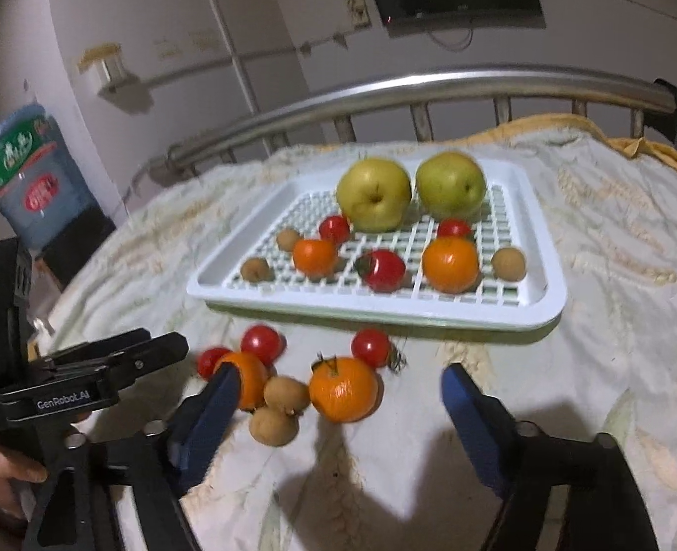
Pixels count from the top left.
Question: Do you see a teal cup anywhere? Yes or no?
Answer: No

